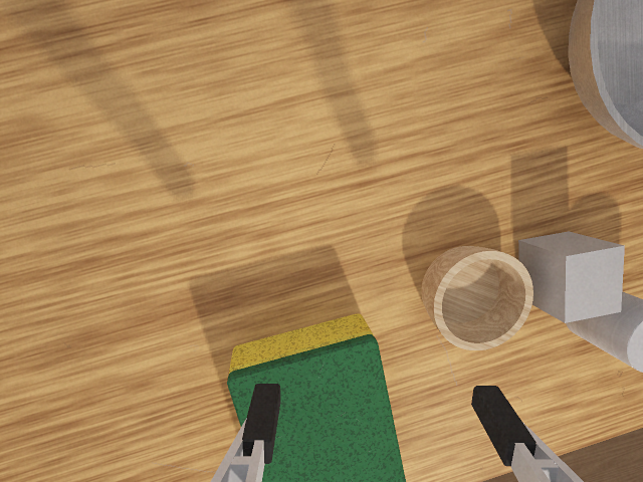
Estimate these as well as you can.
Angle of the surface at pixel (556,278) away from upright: 0°
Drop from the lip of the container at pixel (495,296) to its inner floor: 2 cm
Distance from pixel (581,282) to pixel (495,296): 4 cm
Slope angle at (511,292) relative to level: 83°
